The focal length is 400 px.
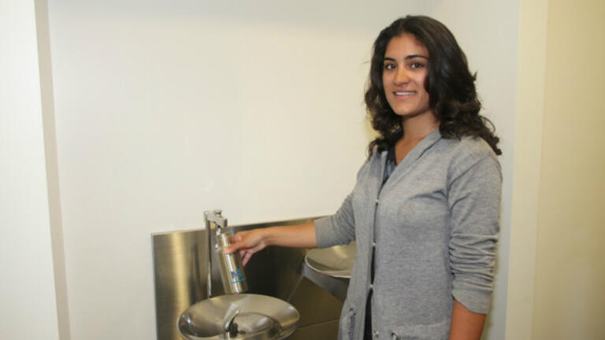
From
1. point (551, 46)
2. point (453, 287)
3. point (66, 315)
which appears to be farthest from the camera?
point (551, 46)

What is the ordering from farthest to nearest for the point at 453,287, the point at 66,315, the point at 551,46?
the point at 551,46, the point at 66,315, the point at 453,287

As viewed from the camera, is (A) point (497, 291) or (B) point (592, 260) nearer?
(A) point (497, 291)

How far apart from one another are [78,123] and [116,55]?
266 mm

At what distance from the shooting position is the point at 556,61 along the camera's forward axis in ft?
5.22

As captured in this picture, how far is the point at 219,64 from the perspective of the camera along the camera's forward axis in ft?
4.92

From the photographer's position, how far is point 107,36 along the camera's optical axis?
1.36 meters

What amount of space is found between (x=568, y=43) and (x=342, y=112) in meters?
0.96

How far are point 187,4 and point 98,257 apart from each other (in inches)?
37.7

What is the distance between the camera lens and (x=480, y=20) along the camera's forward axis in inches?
58.0

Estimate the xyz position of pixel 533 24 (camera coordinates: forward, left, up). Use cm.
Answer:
(132, -77, 49)

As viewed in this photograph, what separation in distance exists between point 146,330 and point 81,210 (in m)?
0.50

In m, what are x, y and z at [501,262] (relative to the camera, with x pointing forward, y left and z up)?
(1.41, -0.70, -0.33)

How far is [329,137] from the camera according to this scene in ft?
5.56

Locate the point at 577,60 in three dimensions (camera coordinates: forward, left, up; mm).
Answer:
(1653, -1144, 454)

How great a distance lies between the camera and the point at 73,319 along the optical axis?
1.38m

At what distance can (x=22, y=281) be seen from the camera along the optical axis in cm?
112

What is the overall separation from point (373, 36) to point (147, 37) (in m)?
0.92

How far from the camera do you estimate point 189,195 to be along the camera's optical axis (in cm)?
150

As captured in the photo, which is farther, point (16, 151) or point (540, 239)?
point (540, 239)

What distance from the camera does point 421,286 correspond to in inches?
36.1

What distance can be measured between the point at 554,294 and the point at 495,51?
1071 mm

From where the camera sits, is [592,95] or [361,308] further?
[592,95]
